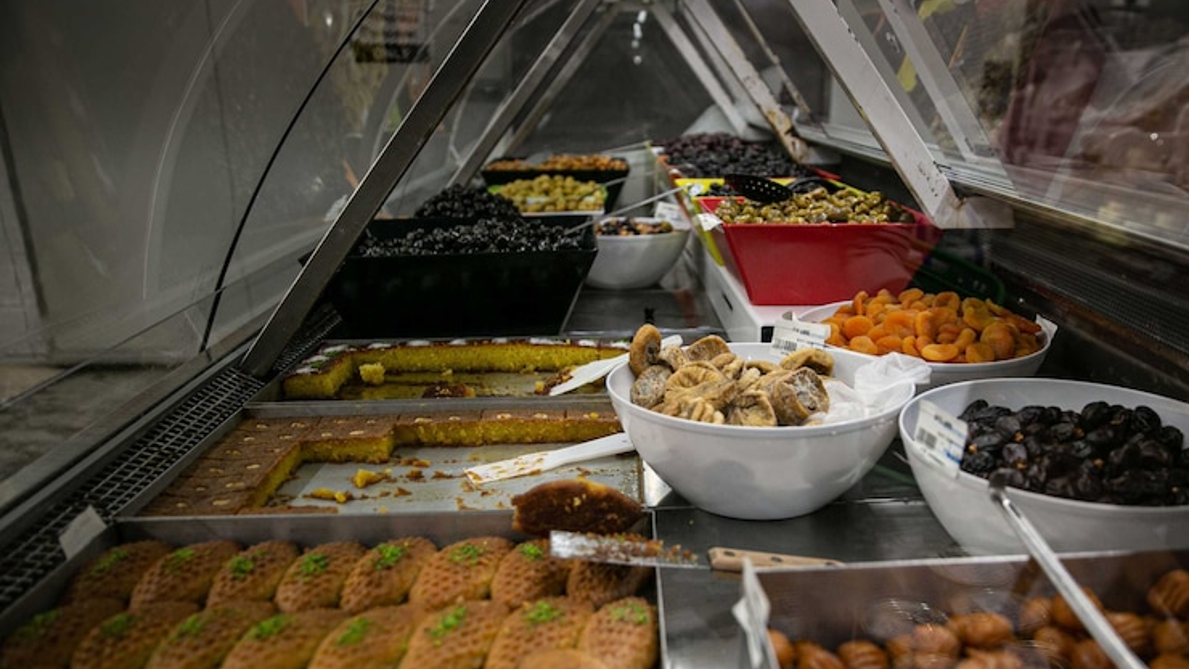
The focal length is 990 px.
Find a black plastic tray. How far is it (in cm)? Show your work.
Location: (461, 288)
Edge pixels: (326, 295), (584, 279)
Apparent span = sqrt((584 - 326)^2 + (295 - 279)^2) = 258 px
Actual span ≈ 32.5 cm
Distance from the camera = focal length * actual span / apparent span = 990 * 32.5 / 258 = 124.7 cm
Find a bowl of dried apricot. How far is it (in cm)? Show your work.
Location: (940, 333)
Edge pixels: (799, 314), (1050, 346)
Apparent span = sqrt((1050 - 799)^2 + (346 - 314)^2) = 253 px
Actual span ≈ 24.3 cm
Distance from the camera = focal length * actual span / apparent span = 990 * 24.3 / 253 = 95.1 cm
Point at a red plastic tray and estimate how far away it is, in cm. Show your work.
Location: (820, 258)
Edge pixels: (723, 258), (932, 248)
Apparent span = sqrt((932 - 723)^2 + (258 - 248)^2) = 209 px
Actual span ≈ 24.8 cm
Distance from the camera = focal length * actual span / apparent span = 990 * 24.8 / 209 = 117.5 cm
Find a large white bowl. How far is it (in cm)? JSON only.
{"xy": [1083, 517], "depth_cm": 64.0}
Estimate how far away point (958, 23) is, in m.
1.173
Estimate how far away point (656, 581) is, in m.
0.693
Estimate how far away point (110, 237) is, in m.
1.397
